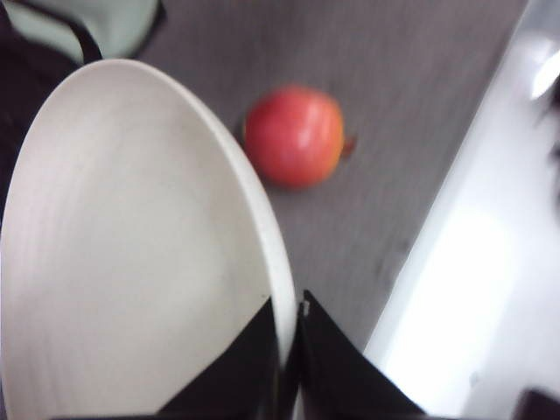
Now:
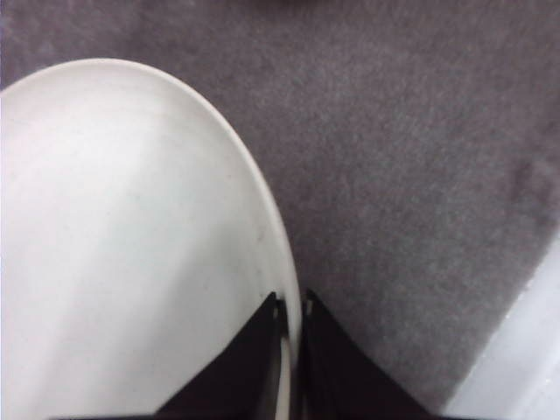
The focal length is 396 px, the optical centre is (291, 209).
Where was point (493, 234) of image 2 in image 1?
[370, 294]
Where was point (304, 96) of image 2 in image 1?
[292, 237]
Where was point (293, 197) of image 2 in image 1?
hidden
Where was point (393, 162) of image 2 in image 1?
[331, 266]
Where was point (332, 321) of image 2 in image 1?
on the gripper
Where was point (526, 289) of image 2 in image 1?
[382, 315]
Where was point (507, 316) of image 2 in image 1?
[377, 326]
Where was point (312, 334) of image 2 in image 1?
on the gripper
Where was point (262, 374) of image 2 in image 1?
on the gripper
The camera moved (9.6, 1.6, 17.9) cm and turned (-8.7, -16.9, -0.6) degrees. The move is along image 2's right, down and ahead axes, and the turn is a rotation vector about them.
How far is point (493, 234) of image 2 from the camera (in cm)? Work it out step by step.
In image 1: (370, 294)
Lens distortion: small
With the camera's turn undone = (370, 294) rotated by (8.7, 16.9, 0.6) degrees = (499, 240)
Shift in x = 499 - 493 = 6 px, too small to triangulate
Depth by eye ~ 12.7 cm
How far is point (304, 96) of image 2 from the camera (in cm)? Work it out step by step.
In image 1: (292, 237)
Lens distortion: small
With the camera's turn undone = (292, 237) rotated by (8.7, 16.9, 0.6) degrees = (413, 177)
Shift in x = 413 - 304 = 109 px
Pixels from centre = 413 - 291 = 122 px
Depth = (focal length * move right - pixels from centre * move ahead) / shift = (396 * 9.6 - 122 * 17.9) / 109 = (3801.6 - 2183.8) / 109 = 1617.8 / 109 = 14.8 cm
